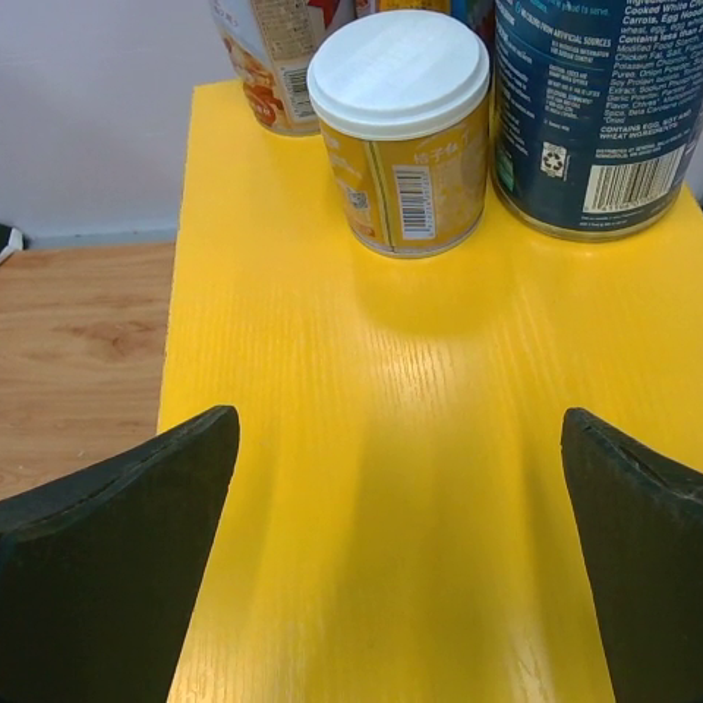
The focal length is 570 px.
Q: Say whether the blue silver-topped can is less than 5 centimeters from the pincer tips.
A: Nope.
Q: Say whether the lid is less than 25 centimeters from the pincer tips.
A: Yep.
